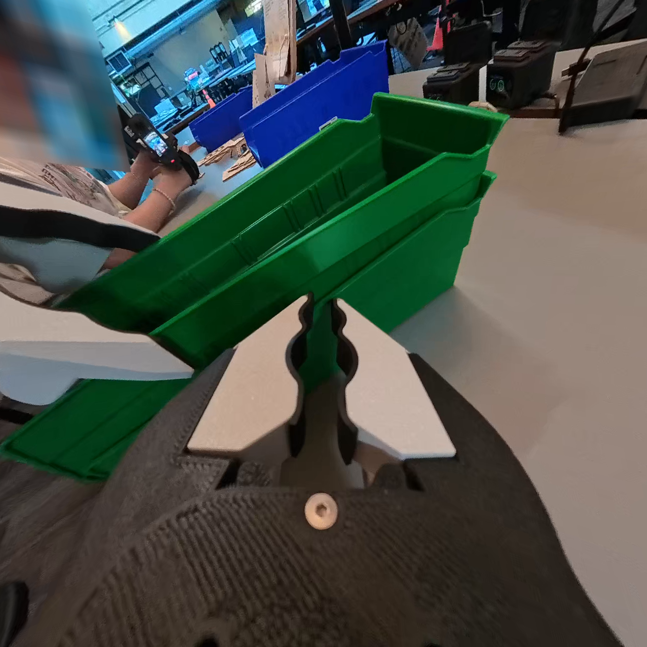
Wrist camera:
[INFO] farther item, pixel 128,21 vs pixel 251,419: pixel 128,21
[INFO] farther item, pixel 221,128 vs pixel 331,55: pixel 331,55
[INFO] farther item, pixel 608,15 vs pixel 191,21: pixel 191,21
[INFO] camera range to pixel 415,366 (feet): 0.3
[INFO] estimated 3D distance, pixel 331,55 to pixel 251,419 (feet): 15.6
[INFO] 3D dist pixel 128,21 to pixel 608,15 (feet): 20.0
